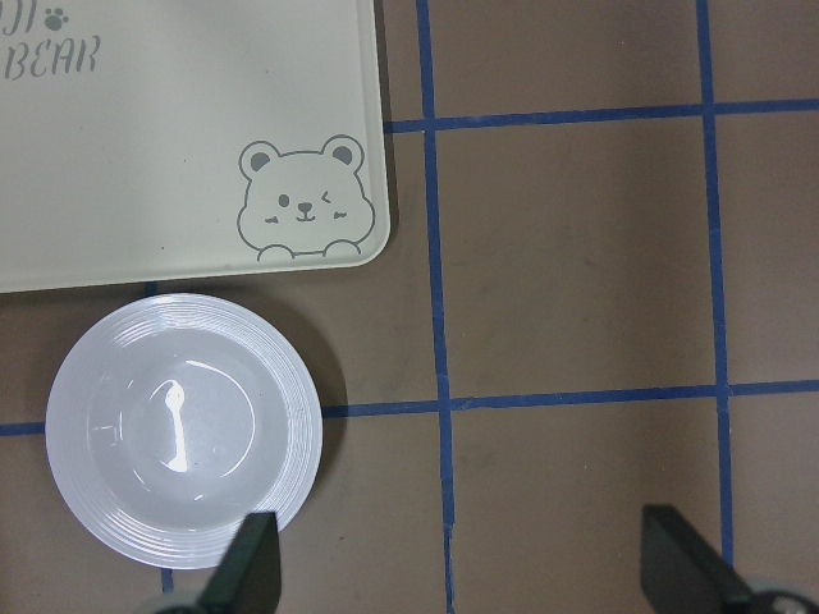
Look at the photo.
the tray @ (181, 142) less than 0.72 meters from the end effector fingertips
Yes.
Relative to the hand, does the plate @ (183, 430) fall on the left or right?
Left.
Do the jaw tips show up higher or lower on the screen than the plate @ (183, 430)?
Lower.
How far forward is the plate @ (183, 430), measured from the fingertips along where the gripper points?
About 0.337 meters.
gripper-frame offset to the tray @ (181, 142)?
0.208 meters to the left, 0.164 meters up, 0.354 meters forward.
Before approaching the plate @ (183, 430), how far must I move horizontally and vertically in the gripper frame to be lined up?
0.207 meters to the left, 0.078 meters down.
